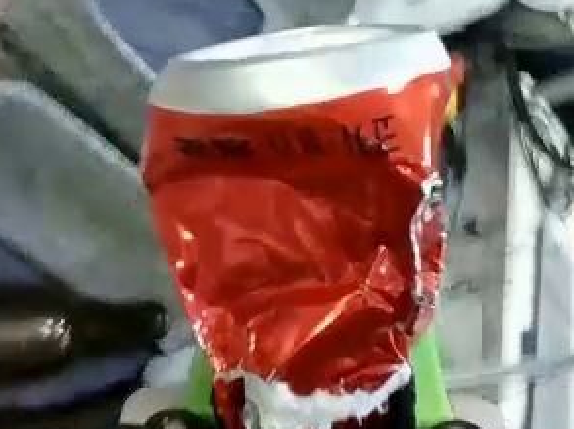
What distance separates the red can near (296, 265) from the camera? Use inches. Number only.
4
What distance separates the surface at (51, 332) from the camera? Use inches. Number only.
16
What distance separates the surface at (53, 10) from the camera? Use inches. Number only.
16
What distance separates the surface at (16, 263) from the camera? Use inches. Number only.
17
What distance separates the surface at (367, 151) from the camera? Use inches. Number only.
4
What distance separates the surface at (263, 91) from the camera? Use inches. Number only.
4
